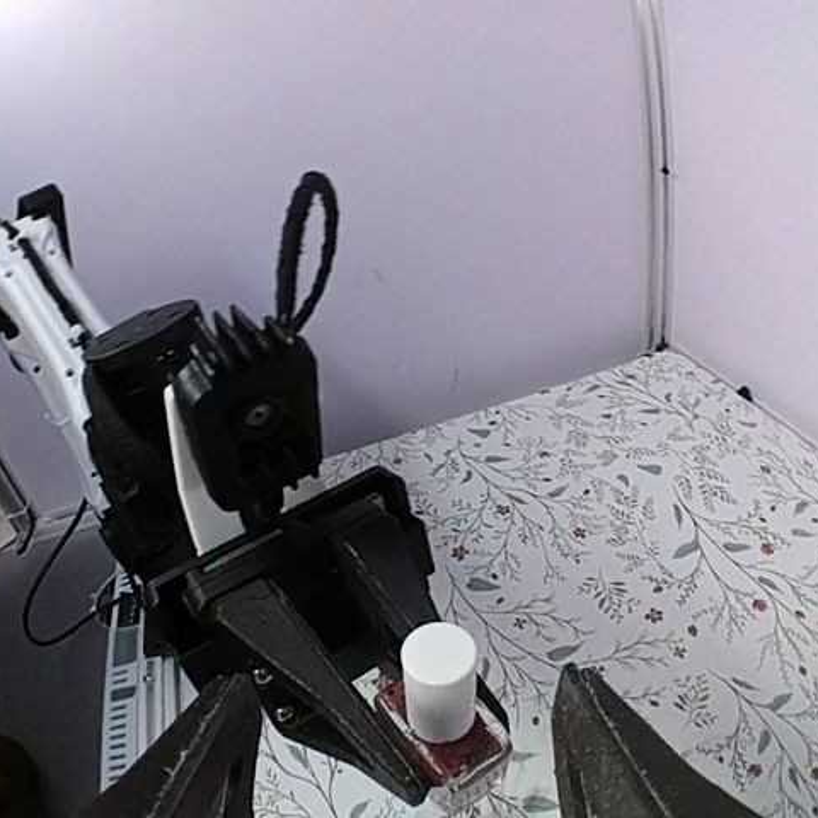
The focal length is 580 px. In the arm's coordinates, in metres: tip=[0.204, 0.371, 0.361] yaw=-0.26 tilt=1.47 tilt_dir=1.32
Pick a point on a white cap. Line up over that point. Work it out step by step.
White cap: pixel (438, 655)
Where the gripper would land: (434, 790)
Gap right in the picture ≈ 0.007 m
Gap up in the picture ≈ 0.014 m
Picture right, in the arm's axes = (cos(yaw), sin(yaw)) = (cos(-0.26), sin(-0.26)) = (0.966, -0.257)
Picture up, in the arm's axes = (-sin(yaw), cos(yaw)) = (0.257, 0.966)
Move = gap right × picture right + gap up × picture up = 0.007 × (0.966, -0.257) + 0.014 × (0.257, 0.966) = (0.010, 0.012) m
Target = tip + move = (0.204, 0.371) + (0.010, 0.012) = (0.214, 0.383) m
Length of the move = √(0.010² + 0.012²) = 0.016 m
Already lined up (within 0.02 m)? 0.016 < 0.02, so yes
